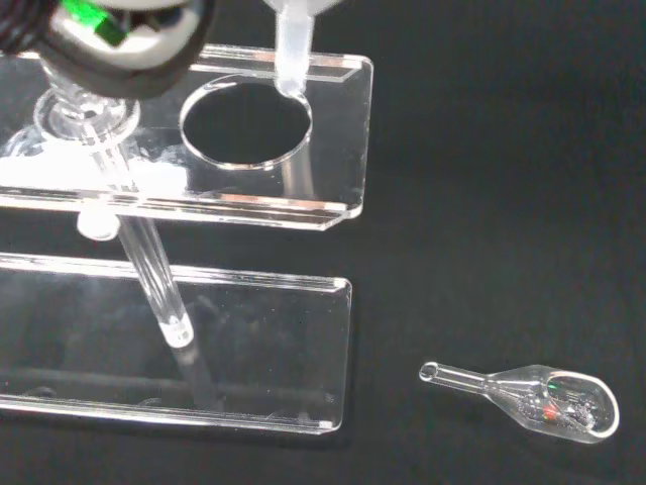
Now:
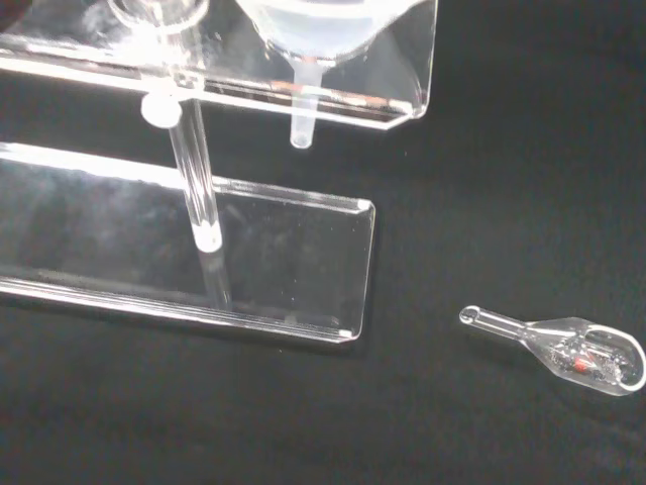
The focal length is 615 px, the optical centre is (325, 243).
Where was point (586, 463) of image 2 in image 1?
out of view
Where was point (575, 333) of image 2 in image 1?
[538, 382]
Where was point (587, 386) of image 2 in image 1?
[559, 436]
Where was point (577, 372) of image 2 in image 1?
[547, 422]
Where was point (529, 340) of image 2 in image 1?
[492, 392]
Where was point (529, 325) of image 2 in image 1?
[490, 377]
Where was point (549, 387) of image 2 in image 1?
[518, 443]
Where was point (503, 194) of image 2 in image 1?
[455, 244]
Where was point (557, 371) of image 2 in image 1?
[526, 423]
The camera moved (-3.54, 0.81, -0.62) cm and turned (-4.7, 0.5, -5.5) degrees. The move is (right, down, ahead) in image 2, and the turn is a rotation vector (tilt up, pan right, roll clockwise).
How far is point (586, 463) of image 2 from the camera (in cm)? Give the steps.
In image 1: out of view, so can't triangulate
Depth by eye ≈ 33.6 cm
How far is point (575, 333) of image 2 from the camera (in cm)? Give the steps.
In image 1: (538, 382)
Lens distortion: small
Without the rotation = (538, 382) rotated by (4.7, -0.5, 5.5) degrees = (517, 349)
Disparity in x = 517 - 575 = -58 px
Pixels from centre = 517 - 325 = 192 px
Depth = (focal length × move right - pixels from centre × move ahead) / disparity = (615 × (-3.54) - 192 × (-0.62)) / (-58) = (-2177.1 - (-119.04)) / (-58) = -2058.06 / (-58) = 35.5 cm
